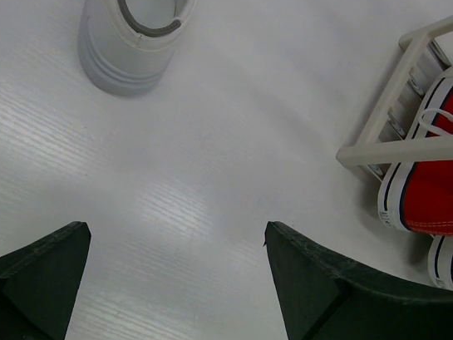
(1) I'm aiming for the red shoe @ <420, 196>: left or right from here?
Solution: Right.
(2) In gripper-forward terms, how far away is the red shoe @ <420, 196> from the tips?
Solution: 111mm.
